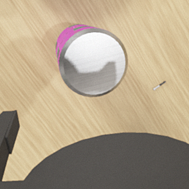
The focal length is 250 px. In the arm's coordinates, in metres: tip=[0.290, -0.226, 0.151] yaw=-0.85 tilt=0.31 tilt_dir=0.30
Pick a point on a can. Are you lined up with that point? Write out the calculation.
Can: pixel (91, 60)
Spot straight below the gripper: (80, 69)
Gap right in the image ≈ 0.010 m
Gap up in the image ≈ 0.008 m
Image right, in the arm's axes = (cos(yaw), sin(yaw)) = (cos(-0.85), sin(-0.85)) = (0.660, -0.751)
Image up, in the arm's axes = (-sin(yaw), cos(yaw)) = (0.751, 0.660)
Move = gap right * image right + gap up * image up = 0.010 * (0.660, -0.751) + 0.008 * (0.751, 0.660) = (0.013, -0.002) m
Target = tip + move = (0.290, -0.226) + (0.013, -0.002) = (0.303, -0.228) m
Distance to move = sqrt(0.013^2 + (-0.002)^2) = 0.013 m
Lined up (within 0.02 m)? 0.013 < 0.02, so yes
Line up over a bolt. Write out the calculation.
Bolt: pixel (158, 86)
Spot straight below the gripper: (80, 69)
Gap right in the image ≈ 0.129 m
Gap up in the image ≈ -0.059 m
Image right, in the arm's axes = (cos(yaw), sin(yaw)) = (cos(-0.85), sin(-0.85)) = (0.660, -0.751)
Image up, in the arm's axes = (-sin(yaw), cos(yaw)) = (0.751, 0.660)
Move = gap right * image right + gap up * image up = 0.129 * (0.660, -0.751) + (-0.059) * (0.751, 0.660) = (0.041, -0.136) m
Target = tip + move = (0.290, -0.226) + (0.041, -0.136) = (0.331, -0.362) m
Distance to move = sqrt(0.041^2 + (-0.136)^2) = 0.142 m
Already lined up (within 0.02 m)? 0.142 >= 0.02, so no
